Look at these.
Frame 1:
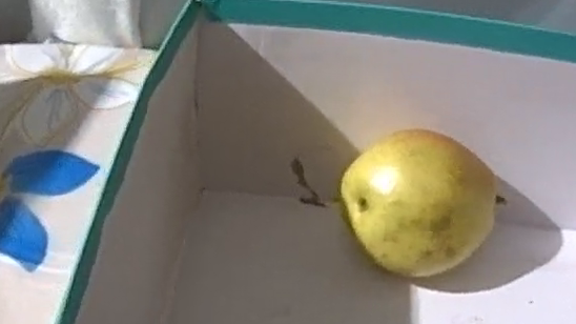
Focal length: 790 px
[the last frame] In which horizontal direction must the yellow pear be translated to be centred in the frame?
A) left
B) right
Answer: A) left
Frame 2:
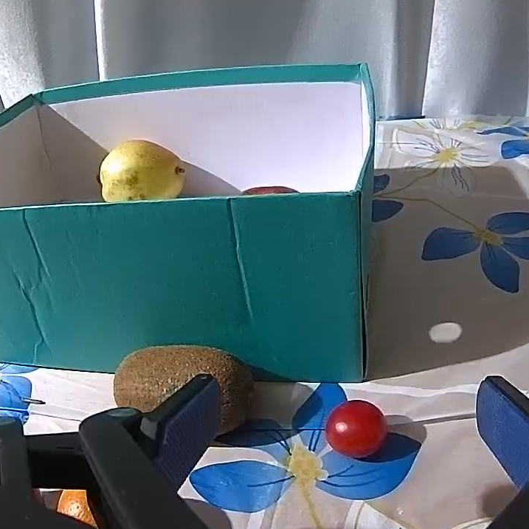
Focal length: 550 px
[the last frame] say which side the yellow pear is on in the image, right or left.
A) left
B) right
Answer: A) left
